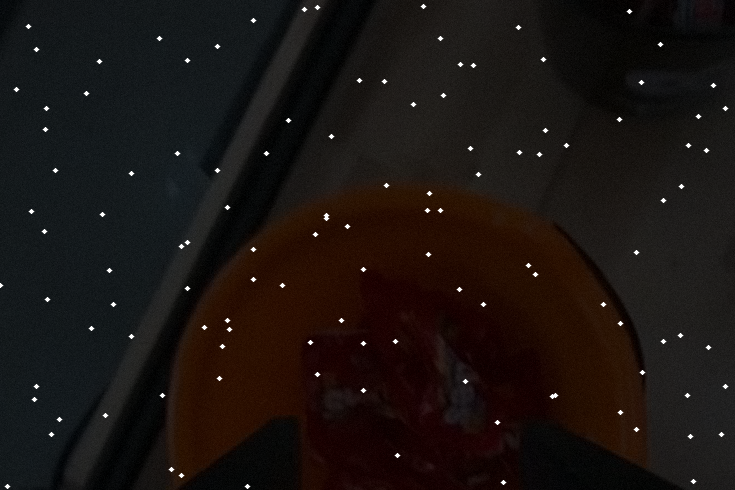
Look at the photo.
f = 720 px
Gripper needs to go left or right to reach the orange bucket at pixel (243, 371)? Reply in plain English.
Left.
